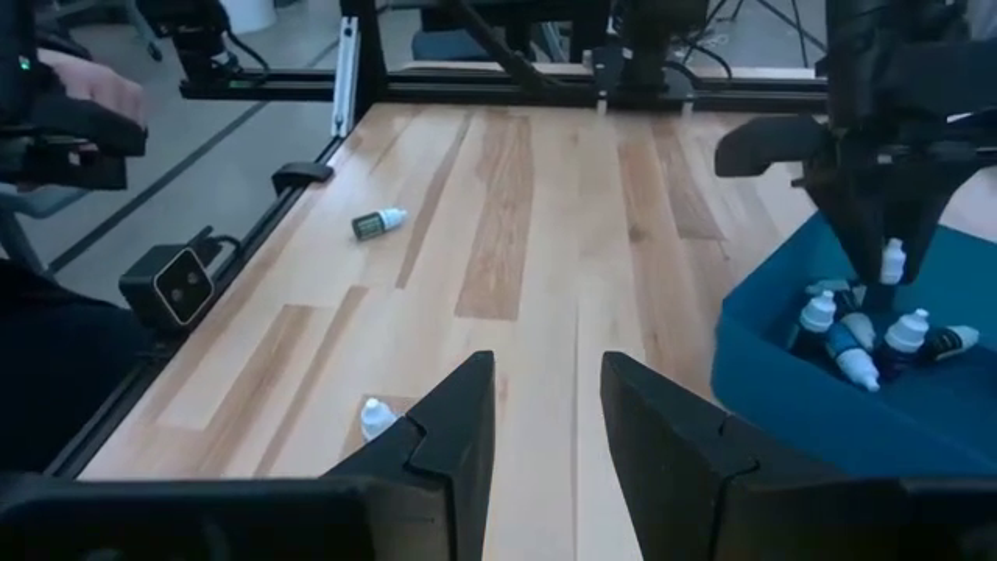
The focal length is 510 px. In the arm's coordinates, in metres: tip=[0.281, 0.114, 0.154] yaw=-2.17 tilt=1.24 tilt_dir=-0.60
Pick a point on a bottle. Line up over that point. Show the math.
Bottle: pixel (890, 261)
Going straight down, the gripper lands: below the image
Error right in the image ≈ 0.227 m
Error up in the image ≈ 0.171 m
Image right, in the arm's axes = (cos(yaw), sin(yaw)) = (cos(-2.17), sin(-2.17)) = (-0.564, -0.826)
Image up, in the arm's axes = (-sin(yaw), cos(yaw)) = (0.826, -0.564)
Move = error right × image right + error up × image up = 0.227 × (-0.564, -0.826) + 0.171 × (0.826, -0.564) = (0.013, -0.284) m
Target = tip + move = (0.281, 0.114) + (0.013, -0.284) = (0.294, -0.170) m
Length of the move = √(0.013² + (-0.284)²) = 0.284 m
Already lined up (within 0.02 m)? 0.284 ≥ 0.02, so no
